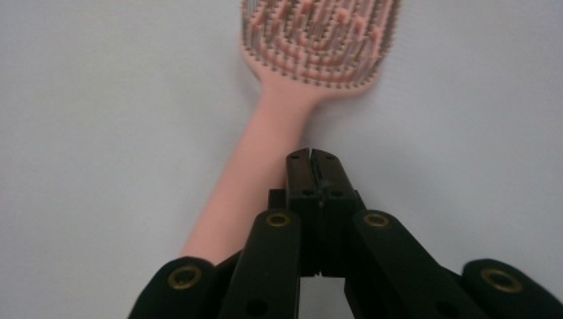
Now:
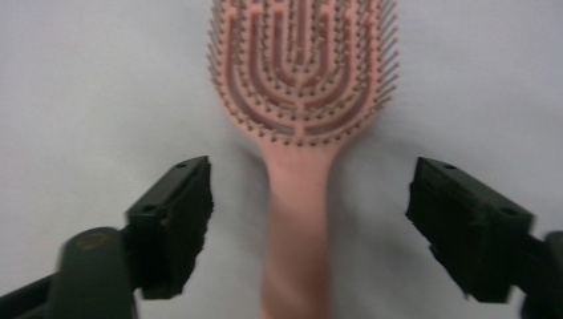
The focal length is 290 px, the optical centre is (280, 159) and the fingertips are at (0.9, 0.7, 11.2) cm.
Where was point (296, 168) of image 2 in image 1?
[286, 92]
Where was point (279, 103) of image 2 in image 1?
[287, 51]
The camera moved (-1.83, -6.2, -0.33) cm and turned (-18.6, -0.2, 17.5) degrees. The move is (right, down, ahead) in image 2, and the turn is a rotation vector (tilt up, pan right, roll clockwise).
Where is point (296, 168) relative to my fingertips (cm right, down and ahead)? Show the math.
In image 1: (286, 92)
Lens distortion: small
With the camera's turn undone = (286, 92) rotated by (18.6, 0.2, -17.5) degrees = (249, -16)
Shift in y = -16 - 168 = -184 px
Pixels from centre = -16 - 159 = -175 px
Depth = (focal length · move down - pixels from centre · move ahead) / shift = (290 · (-6.2) - (-175) · (-0.33)) / (-184) = (-1798 - 57.75) / (-184) = -1855.75 / (-184) = 10.1 cm
Right of the camera = (x - centre x) · depth / focal length = (296 - 280) · 10.1 / 290 = 0.6 cm
Down from the camera = (y - centre y) · depth / focal length = (168 - 159) · 10.1 / 290 = 0.3 cm
Offset = (right, down, depth) - fingertips = (0.6, 0.3, 10.1) - (0.9, 0.7, 11.2) = (-0.3, -0.4, -1.1) cm
Between the fingers? yes
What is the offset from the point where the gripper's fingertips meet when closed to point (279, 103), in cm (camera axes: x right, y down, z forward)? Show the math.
In image 1: (287, 51)
Lens distortion: small
With the camera's turn undone = (287, 51) rotated by (18.6, 0.2, -17.5) degrees = (234, -71)
Shift in y = -71 - 103 = -174 px
Pixels from centre = -71 - 159 = -230 px
Depth = (focal length · move down - pixels from centre · move ahead) / shift = (290 · (-6.2) - (-230) · (-0.33)) / (-174) = (-1798 - 75.9) / (-174) = -1873.9 / (-174) = 10.8 cm
Right of the camera = (x - centre x) · depth / focal length = (279 - 280) · 10.8 / 290 = 0.0 cm
Down from the camera = (y - centre y) · depth / focal length = (103 - 159) · 10.8 / 290 = -2.1 cm
Offset = (right, down, depth) - fingertips = (0.0, -2.1, 10.8) - (0.9, 0.7, 11.2) = (-0.9, -2.8, -0.4) cm
Between the fingers? no
